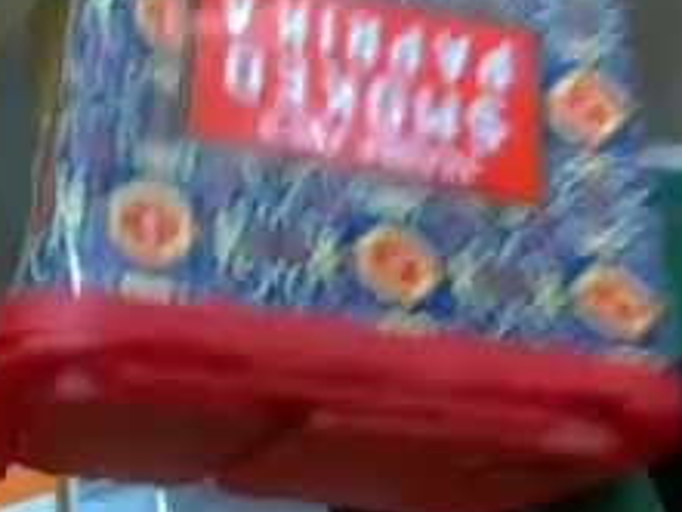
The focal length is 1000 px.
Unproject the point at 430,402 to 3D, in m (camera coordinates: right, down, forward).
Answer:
(0.007, 0.012, 0.087)

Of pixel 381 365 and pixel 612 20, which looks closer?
pixel 381 365

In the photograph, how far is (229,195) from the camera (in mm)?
84

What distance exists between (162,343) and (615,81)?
0.054 m

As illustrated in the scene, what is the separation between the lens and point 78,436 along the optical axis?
0.288 feet

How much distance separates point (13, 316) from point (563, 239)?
0.050 meters

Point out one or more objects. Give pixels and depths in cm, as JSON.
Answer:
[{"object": "red-and-blue patterned packet", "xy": [359, 100], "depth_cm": 9.3}]

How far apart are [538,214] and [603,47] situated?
2.1 centimetres

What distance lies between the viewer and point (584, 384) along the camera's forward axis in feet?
0.299

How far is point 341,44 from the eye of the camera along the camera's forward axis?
0.309 ft

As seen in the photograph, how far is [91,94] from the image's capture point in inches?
3.24

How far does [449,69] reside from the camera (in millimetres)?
97

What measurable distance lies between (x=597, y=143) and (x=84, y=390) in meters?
0.055

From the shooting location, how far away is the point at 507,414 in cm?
8.9

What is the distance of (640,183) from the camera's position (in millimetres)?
100

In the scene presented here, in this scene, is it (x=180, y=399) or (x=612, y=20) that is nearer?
(x=180, y=399)

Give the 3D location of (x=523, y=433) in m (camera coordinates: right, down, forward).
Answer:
(0.016, 0.016, 0.091)
